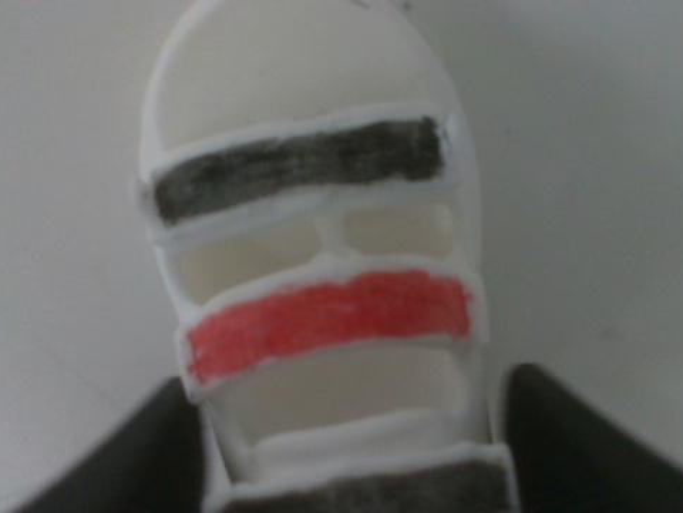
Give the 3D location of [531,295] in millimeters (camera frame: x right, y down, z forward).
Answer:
(40, 8, 136)

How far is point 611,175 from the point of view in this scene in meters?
0.130

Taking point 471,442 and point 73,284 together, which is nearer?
point 471,442

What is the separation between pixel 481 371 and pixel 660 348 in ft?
0.134

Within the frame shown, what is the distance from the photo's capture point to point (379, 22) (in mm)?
89

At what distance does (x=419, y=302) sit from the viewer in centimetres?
8.0

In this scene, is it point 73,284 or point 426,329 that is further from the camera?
point 73,284

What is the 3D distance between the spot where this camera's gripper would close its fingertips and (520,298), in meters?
0.043

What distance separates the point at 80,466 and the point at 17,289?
5.9 centimetres

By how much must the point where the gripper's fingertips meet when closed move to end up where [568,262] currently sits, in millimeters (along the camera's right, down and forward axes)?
(43, -28, 16)

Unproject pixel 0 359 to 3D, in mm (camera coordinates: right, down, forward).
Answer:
(-71, 21, 135)

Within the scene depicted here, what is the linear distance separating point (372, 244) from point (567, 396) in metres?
0.042

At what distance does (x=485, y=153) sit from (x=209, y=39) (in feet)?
0.200

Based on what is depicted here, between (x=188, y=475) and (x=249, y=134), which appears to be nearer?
(x=249, y=134)

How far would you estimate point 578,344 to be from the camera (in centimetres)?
13.9

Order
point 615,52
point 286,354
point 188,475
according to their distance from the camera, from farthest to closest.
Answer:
1. point 615,52
2. point 188,475
3. point 286,354

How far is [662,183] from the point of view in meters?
0.131

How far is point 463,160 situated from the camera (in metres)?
0.126

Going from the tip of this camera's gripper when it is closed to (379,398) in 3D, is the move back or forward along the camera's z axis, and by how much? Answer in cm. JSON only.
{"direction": "back", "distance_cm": 3.2}

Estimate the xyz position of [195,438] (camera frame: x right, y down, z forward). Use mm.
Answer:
(-24, 30, 108)

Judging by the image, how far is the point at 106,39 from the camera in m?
0.121

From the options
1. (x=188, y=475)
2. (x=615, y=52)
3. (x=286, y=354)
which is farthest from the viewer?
(x=615, y=52)

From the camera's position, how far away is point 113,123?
0.407ft

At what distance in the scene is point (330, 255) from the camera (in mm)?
84

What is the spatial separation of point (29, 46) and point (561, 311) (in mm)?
117

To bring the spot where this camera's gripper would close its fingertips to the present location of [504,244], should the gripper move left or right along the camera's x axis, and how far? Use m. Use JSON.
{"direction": "right", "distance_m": 0.029}

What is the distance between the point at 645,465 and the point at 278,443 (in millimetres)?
47
